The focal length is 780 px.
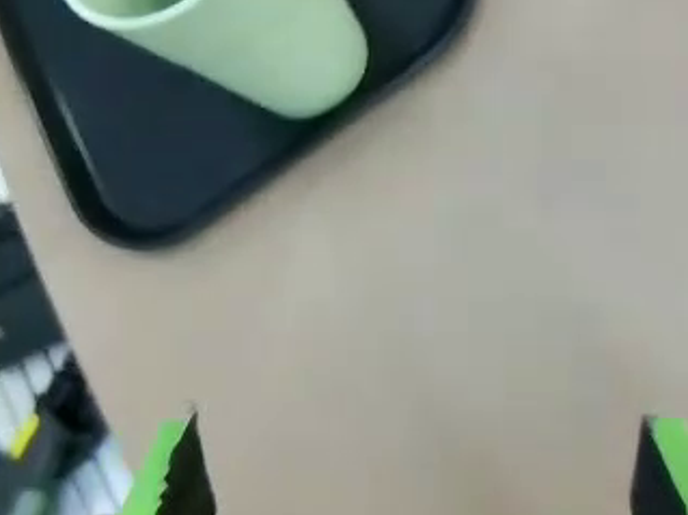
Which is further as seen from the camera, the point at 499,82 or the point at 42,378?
the point at 42,378

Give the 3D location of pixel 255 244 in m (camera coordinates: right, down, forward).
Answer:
(-0.046, -0.006, 0.404)

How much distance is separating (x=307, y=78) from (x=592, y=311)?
169 mm

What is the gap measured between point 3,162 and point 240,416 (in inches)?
8.91

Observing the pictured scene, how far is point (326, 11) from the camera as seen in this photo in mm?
324

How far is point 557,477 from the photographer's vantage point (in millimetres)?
346

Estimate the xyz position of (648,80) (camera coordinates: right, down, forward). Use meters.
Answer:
(0.146, -0.085, 0.351)

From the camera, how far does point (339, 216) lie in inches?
15.44

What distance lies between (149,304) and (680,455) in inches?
13.55

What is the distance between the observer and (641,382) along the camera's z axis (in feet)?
1.11

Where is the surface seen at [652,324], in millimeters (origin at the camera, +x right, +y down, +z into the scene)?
(141, 32, 340)

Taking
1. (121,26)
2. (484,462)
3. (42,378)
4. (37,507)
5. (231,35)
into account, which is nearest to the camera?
(121,26)

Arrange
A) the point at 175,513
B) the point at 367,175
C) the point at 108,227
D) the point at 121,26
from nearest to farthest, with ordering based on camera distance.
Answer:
the point at 175,513, the point at 121,26, the point at 367,175, the point at 108,227

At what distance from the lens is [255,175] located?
1.305 ft

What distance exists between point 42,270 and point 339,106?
204 mm

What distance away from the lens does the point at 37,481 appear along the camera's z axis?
559mm

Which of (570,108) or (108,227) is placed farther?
(108,227)

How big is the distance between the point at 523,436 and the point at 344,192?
0.486 ft

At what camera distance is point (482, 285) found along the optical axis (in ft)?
1.20

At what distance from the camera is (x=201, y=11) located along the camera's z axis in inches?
9.89

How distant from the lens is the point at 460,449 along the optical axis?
1.186 feet

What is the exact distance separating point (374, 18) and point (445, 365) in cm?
18.1

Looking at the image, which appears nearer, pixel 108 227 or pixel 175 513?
pixel 175 513
